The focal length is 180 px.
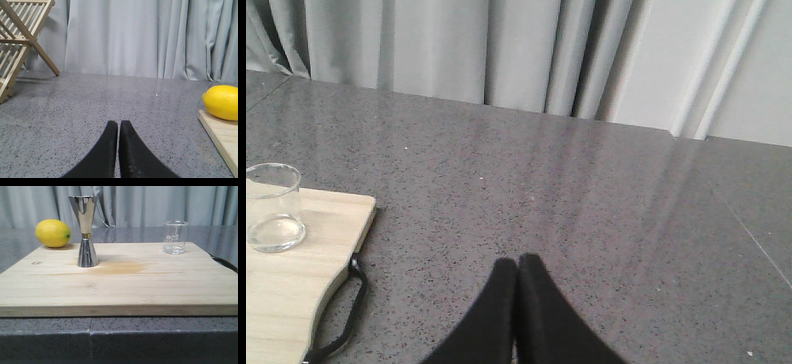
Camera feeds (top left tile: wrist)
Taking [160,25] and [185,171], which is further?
[160,25]

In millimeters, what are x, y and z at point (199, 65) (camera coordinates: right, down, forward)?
(301, -59, 690)

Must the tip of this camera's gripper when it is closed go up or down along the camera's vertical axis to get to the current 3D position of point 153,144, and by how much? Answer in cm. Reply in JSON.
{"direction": "down", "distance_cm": 7.0}

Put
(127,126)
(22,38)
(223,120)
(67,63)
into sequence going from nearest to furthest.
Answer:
(127,126) → (223,120) → (22,38) → (67,63)

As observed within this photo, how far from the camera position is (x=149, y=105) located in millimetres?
456

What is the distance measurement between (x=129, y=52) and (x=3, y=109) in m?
0.467

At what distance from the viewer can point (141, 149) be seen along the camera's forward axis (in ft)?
0.260

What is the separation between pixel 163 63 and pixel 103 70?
241 mm

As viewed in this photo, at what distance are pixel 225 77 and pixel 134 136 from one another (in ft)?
2.362

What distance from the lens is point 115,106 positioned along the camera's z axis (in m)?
0.446

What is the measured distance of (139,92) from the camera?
553mm

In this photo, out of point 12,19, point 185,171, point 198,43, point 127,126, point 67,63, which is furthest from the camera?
point 67,63

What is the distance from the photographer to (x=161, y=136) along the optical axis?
12.83 inches

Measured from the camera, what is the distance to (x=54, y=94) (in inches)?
19.84

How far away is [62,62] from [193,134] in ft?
1.899

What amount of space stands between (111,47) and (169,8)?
257 mm

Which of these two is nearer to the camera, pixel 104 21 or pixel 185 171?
pixel 185 171

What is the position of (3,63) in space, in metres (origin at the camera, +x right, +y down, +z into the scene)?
(-0.314, -0.050, 0.504)

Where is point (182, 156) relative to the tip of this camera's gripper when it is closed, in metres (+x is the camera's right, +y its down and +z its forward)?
(0.095, 0.079, 0.160)

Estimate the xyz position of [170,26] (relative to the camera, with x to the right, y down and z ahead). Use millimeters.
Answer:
(184, -199, 665)

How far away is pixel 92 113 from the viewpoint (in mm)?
401

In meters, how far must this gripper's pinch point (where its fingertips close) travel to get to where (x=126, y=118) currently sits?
0.273

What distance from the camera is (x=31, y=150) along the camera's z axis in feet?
0.907

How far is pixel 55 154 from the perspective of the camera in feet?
0.884

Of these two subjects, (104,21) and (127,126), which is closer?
(127,126)

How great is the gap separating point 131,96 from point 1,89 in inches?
12.58

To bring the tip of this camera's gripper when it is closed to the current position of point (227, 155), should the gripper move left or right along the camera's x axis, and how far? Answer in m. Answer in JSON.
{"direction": "right", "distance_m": 0.152}
